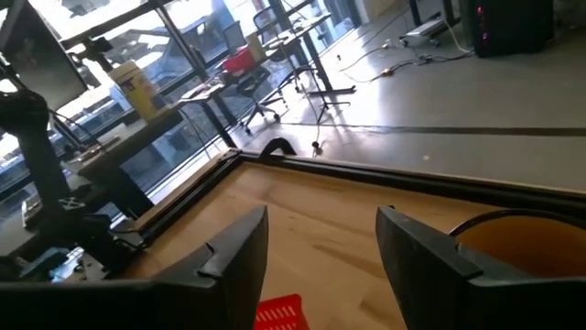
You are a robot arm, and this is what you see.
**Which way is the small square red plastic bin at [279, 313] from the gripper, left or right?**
left

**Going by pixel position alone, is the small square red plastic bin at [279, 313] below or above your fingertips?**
below

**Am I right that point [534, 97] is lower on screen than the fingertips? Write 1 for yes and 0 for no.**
0

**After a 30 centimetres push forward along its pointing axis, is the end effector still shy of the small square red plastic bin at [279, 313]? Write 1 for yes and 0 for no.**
0

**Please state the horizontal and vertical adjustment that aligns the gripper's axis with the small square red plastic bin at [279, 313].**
left 3.0 centimetres and down 19.2 centimetres

